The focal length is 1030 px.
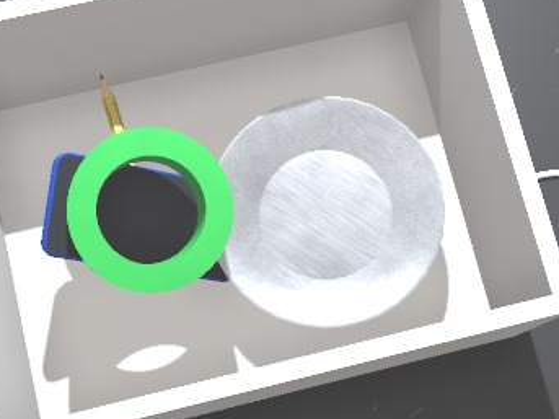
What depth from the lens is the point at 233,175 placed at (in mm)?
818

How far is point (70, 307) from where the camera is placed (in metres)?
0.838

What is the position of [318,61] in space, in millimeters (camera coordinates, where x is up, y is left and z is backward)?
(128, -34, -892)

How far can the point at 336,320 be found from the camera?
30.89 inches

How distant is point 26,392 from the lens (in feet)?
2.589

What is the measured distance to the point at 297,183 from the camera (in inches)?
32.49

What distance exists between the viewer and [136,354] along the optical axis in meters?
0.831

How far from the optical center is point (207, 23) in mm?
806

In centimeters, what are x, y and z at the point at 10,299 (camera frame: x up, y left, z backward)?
(-7.1, 21.2, -81.2)

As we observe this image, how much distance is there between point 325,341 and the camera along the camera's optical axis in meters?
0.837

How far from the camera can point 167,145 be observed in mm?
720

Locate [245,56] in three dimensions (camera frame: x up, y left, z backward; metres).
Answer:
(0.132, 0.030, -0.891)
